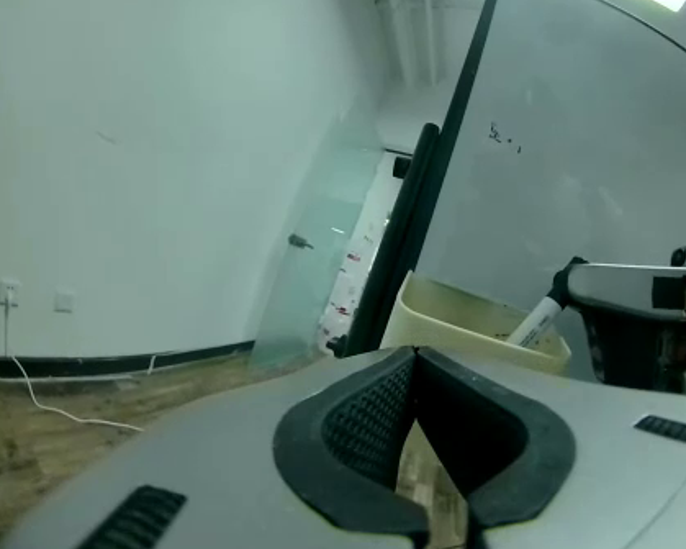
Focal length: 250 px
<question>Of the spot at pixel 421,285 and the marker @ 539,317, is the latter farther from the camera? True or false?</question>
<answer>False</answer>
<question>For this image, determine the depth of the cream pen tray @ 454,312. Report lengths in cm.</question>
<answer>17.4</answer>
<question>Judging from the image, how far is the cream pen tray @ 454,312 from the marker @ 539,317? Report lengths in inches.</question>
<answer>2.4</answer>
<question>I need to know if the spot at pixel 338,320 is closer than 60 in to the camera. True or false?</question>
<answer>False</answer>
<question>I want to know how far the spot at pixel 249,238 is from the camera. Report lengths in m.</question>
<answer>1.790</answer>
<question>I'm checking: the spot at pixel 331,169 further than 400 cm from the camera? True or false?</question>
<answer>False</answer>
